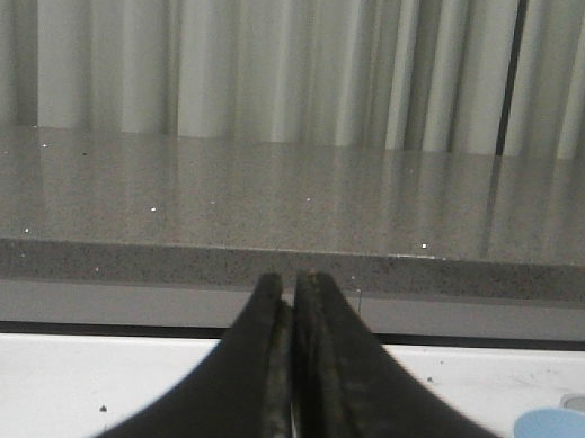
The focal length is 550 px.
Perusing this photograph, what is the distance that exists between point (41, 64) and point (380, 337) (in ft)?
2.67

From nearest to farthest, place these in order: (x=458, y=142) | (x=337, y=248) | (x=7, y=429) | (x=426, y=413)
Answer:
(x=426, y=413)
(x=7, y=429)
(x=337, y=248)
(x=458, y=142)

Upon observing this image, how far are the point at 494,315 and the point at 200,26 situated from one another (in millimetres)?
729

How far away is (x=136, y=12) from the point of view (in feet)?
3.24

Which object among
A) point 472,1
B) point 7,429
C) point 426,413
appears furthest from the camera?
point 472,1

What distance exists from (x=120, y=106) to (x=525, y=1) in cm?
79.8

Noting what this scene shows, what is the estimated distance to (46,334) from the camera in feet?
1.78

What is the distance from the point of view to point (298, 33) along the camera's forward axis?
1.01m

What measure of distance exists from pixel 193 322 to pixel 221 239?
8.8cm

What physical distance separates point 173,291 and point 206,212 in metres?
0.12

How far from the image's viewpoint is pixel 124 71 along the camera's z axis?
102.3 cm

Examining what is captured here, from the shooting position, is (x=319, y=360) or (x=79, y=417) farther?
(x=79, y=417)

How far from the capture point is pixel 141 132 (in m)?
1.09

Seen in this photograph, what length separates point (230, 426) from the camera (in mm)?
65

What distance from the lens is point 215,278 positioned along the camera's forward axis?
0.54m

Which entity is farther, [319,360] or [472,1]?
[472,1]

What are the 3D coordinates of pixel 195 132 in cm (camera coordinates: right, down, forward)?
(-19.1, -17.1, 108.5)

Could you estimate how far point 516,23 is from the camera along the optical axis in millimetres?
1029

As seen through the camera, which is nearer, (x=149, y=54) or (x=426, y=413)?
(x=426, y=413)

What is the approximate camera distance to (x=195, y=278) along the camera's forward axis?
53.9 centimetres

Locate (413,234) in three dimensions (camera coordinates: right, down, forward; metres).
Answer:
(0.132, 0.017, 0.604)

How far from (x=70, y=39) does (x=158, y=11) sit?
0.551ft

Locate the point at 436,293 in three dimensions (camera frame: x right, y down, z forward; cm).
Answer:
(14.3, 7.4, 55.4)
